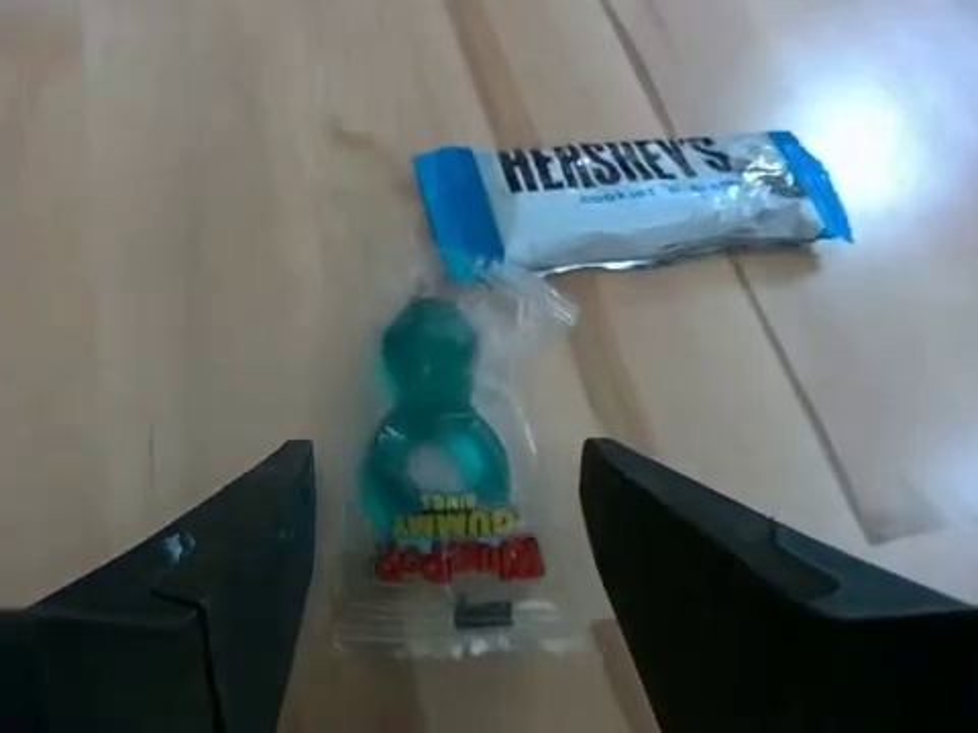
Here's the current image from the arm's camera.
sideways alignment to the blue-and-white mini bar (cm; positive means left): -3.6
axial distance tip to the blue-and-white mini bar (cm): 4.2
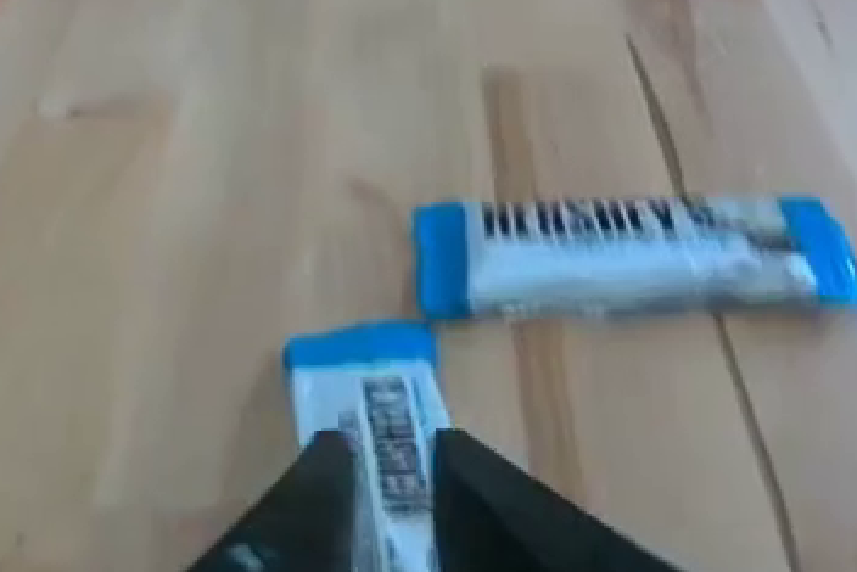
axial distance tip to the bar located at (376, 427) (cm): 4.1
